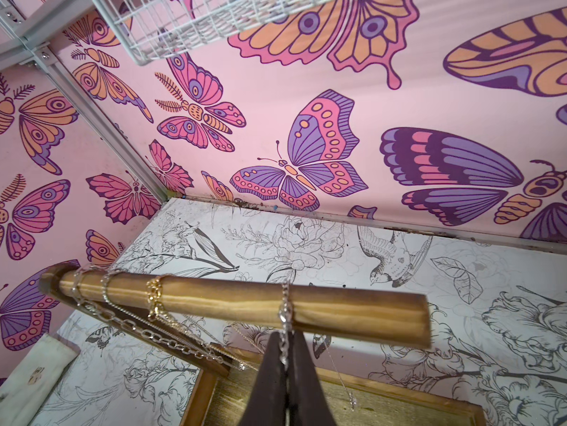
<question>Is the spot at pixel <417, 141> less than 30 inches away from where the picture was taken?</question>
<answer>yes</answer>
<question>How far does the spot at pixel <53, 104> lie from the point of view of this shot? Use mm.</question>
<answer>514 millimeters</answer>
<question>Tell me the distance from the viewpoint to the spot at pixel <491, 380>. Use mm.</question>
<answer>246 millimeters</answer>
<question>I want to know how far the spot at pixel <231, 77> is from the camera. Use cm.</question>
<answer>35.9 centimeters</answer>
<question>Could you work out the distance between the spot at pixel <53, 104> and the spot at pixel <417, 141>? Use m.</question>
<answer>0.714 meters</answer>
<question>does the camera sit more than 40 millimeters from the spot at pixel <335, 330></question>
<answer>yes</answer>
